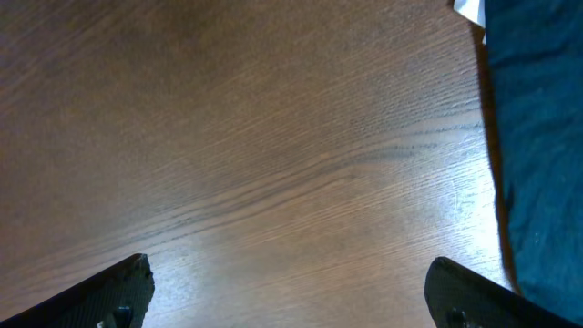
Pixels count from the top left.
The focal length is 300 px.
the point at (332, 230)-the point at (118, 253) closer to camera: the point at (332, 230)
